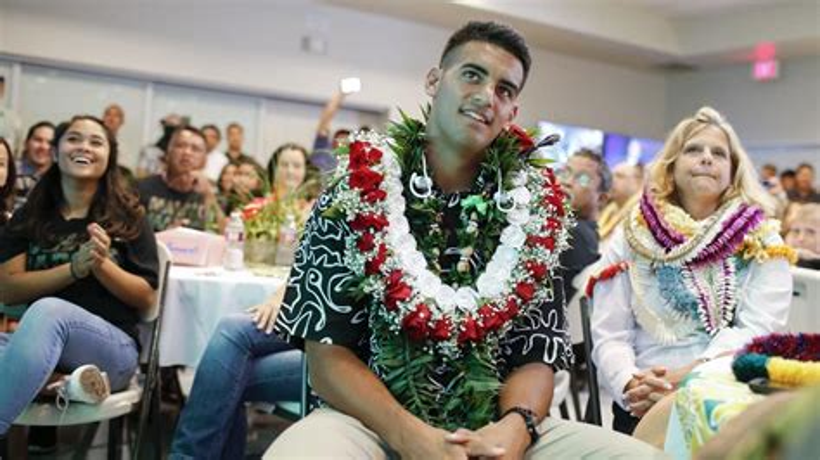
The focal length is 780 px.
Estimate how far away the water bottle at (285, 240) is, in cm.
319.1
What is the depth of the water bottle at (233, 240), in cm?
313.9
